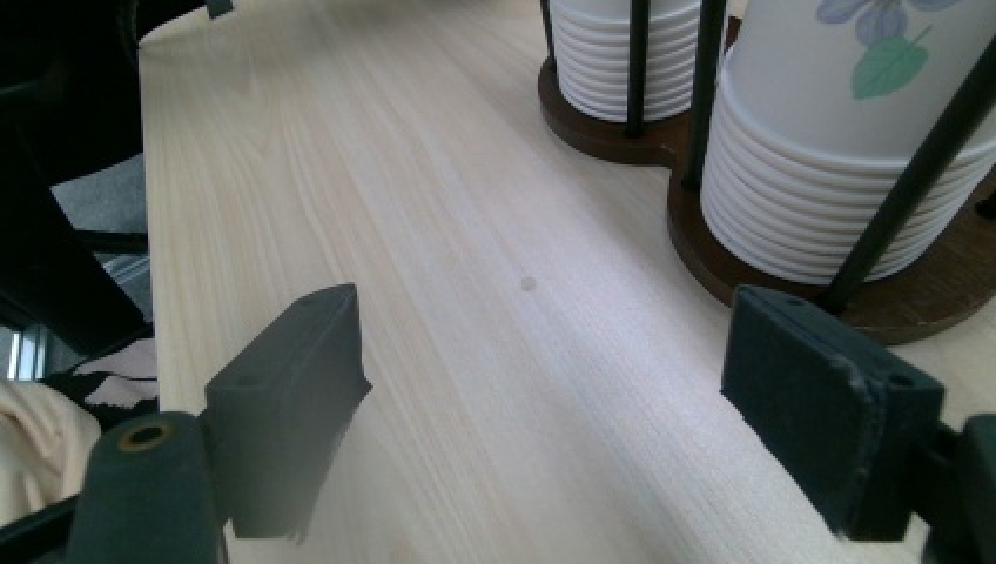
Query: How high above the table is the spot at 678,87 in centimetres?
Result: 2.5 cm.
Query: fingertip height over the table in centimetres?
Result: 6.6 cm.
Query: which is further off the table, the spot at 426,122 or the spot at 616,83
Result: The spot at 616,83.
